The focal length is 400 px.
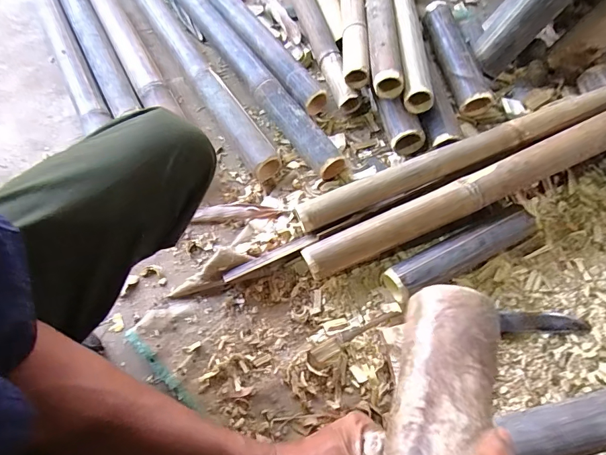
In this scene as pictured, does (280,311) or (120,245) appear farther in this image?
(280,311)

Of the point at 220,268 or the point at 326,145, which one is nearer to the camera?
the point at 220,268

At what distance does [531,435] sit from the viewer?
461mm

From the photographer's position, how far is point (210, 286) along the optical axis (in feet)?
1.988

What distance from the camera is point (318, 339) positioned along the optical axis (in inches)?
23.19

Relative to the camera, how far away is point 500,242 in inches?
24.45

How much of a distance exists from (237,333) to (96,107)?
47.0 centimetres

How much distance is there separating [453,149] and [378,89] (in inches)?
6.13

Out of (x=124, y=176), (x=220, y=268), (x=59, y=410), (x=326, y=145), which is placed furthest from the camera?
(x=326, y=145)

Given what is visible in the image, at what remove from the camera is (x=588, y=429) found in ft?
1.500

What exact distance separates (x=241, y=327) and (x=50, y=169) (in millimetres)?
340

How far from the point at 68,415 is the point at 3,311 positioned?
0.087 m

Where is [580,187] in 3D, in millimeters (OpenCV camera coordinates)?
(472, -68, 705)

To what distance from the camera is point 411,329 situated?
306mm

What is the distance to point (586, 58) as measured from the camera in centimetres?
76.1

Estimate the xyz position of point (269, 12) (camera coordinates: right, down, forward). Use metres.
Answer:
(-0.075, -0.463, 0.849)

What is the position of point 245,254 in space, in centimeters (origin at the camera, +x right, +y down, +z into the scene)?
(-9.4, 4.2, 62.8)

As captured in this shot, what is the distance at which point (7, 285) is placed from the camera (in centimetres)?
26.9

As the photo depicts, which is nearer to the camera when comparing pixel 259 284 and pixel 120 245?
pixel 120 245

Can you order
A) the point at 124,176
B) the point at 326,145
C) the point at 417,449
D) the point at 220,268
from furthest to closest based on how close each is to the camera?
the point at 326,145 > the point at 220,268 > the point at 124,176 > the point at 417,449

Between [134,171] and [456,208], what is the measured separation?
462mm

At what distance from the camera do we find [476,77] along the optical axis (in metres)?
0.716

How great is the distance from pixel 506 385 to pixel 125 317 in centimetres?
57.2
